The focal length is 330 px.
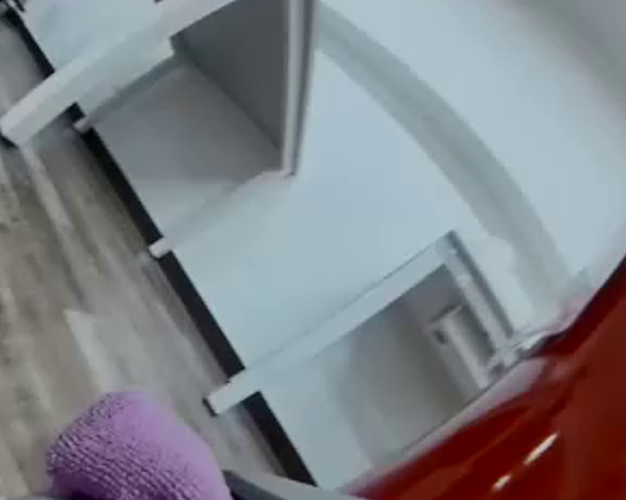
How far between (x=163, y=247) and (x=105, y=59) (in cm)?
87.8

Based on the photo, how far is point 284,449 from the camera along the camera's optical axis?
1.09 m

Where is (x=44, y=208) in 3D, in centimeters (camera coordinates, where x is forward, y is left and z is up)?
(41.1, 41.4, 8.7)

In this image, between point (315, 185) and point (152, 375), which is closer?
point (152, 375)

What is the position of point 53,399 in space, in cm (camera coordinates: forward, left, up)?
(20.2, 21.8, -12.8)

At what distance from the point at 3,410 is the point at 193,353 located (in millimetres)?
785

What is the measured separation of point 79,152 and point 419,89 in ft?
4.77

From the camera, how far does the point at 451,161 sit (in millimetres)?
1575

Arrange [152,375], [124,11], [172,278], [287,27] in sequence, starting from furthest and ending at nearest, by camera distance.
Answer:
[124,11] > [172,278] > [287,27] > [152,375]

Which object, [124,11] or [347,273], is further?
[124,11]

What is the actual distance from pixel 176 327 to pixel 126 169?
90.8cm

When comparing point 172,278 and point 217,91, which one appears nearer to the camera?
point 172,278

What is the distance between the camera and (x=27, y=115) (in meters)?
0.42

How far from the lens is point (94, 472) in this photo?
58 millimetres

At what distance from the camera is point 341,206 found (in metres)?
1.43

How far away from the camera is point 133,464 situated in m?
0.06

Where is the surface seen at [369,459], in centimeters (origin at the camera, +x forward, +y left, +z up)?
(113.5, -26.1, -76.1)

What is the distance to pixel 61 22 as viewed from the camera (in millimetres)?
1666

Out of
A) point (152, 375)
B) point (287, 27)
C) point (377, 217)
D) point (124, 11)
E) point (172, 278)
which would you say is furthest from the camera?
point (124, 11)

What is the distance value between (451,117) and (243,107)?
0.90 meters

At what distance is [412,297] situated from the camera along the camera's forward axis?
3.292ft

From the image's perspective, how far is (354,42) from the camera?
165.5 cm

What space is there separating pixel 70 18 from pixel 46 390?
104.85 inches
